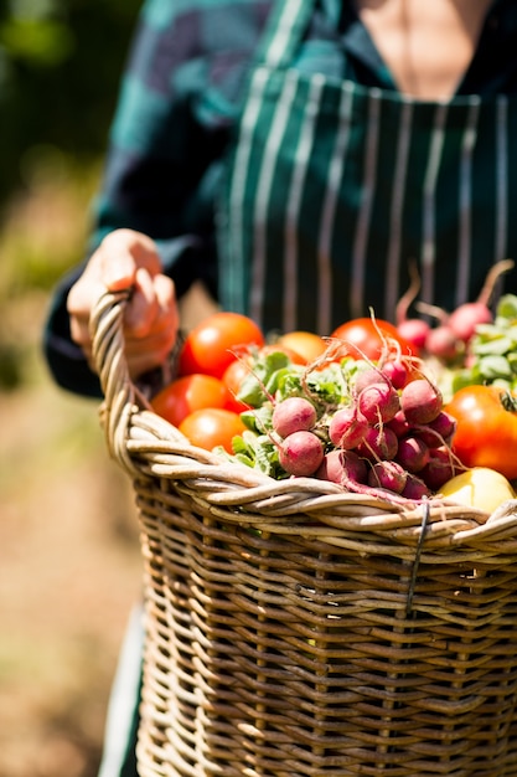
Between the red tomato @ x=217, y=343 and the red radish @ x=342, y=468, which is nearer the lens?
That's the red radish.
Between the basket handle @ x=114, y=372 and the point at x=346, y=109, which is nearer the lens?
That's the basket handle @ x=114, y=372.
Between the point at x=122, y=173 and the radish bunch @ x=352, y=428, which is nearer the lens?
That's the radish bunch @ x=352, y=428.
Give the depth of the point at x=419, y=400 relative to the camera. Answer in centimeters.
I'd estimate 107.7 cm.
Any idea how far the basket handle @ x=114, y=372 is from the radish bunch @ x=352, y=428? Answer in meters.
They're about 0.203 m apart.
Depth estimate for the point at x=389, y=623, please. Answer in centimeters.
It's 105.3 cm away.
